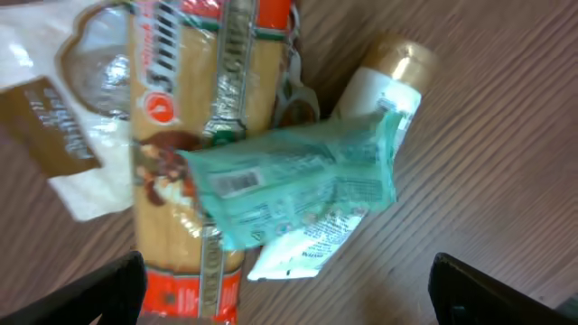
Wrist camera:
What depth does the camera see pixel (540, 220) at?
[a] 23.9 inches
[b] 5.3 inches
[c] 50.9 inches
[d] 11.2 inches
d
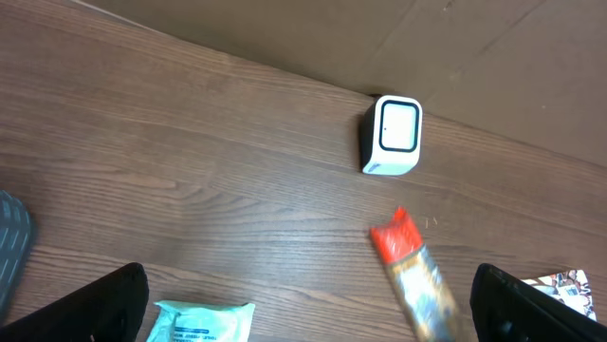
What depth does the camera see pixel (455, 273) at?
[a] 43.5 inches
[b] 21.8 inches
b
